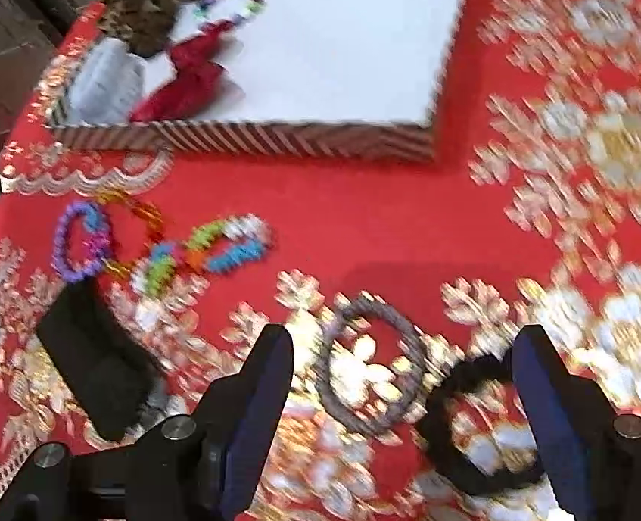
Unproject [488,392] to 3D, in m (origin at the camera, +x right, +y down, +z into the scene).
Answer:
(0.072, 0.060, 0.191)

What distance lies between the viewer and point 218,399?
0.300ft

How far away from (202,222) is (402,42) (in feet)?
0.570

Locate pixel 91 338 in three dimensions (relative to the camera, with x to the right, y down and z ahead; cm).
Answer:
(-13.8, 4.8, 25.3)

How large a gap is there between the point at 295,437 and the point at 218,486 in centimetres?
15.1

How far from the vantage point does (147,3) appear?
38.1 cm

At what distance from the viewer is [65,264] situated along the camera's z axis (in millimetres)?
310

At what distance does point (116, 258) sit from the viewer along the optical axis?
0.298 m

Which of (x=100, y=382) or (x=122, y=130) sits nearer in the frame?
(x=100, y=382)

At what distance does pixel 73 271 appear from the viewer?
309mm

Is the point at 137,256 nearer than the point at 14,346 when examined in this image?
Yes

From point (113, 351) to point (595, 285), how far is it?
0.254 metres

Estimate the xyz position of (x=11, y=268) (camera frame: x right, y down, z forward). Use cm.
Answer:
(-27.5, 1.4, 34.7)

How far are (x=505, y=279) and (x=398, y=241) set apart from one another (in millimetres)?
57

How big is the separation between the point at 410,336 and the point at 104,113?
28.1cm

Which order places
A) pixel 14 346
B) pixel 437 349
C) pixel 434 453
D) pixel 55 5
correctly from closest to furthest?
pixel 434 453
pixel 437 349
pixel 14 346
pixel 55 5

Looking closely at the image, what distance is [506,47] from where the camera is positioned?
25.5 cm

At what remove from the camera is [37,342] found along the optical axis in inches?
11.92

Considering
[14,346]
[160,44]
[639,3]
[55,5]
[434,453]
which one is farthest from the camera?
[55,5]

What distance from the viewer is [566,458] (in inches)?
2.84

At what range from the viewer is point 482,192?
226 mm

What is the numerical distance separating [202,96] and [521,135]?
207mm
